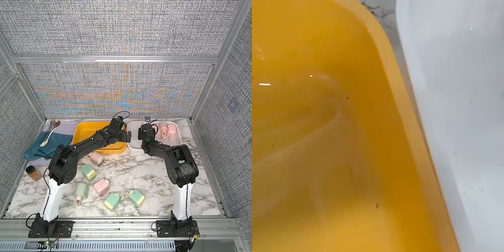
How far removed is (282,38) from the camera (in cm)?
19.5

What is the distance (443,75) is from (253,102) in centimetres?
13.3

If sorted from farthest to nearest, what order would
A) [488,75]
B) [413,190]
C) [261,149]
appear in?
[488,75] → [261,149] → [413,190]

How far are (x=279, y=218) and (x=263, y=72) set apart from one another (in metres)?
0.088

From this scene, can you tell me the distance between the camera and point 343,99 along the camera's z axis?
22.0 centimetres

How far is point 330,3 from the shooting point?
16.9 centimetres

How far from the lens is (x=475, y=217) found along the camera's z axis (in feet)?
0.680

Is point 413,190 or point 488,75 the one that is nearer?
point 413,190

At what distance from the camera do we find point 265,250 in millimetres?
189

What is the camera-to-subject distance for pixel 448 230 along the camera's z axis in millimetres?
128

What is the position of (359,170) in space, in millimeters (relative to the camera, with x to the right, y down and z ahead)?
(-11, 27, 207)

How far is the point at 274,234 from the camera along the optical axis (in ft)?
0.630

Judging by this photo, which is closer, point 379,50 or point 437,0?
point 379,50

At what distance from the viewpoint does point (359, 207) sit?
0.658 ft

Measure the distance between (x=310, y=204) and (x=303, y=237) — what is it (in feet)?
0.058

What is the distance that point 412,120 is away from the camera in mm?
143

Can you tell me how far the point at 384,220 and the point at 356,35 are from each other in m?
0.105

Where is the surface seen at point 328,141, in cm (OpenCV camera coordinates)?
(-3.1, 0.9, 21.1)

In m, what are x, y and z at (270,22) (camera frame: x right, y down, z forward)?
(-0.060, -0.055, 0.184)

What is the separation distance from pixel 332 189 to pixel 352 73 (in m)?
0.070

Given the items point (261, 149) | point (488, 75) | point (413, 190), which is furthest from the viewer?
point (488, 75)

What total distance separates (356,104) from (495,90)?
0.345 feet

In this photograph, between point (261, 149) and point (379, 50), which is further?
point (261, 149)
